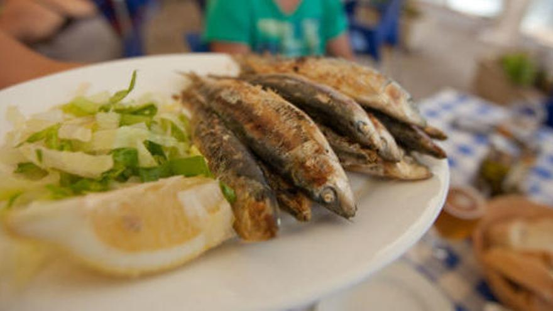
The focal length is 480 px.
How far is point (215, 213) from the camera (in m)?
0.34
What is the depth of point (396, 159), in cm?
40.8
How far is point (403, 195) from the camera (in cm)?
39.3
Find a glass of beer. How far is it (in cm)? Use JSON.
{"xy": [460, 212], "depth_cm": 57.4}
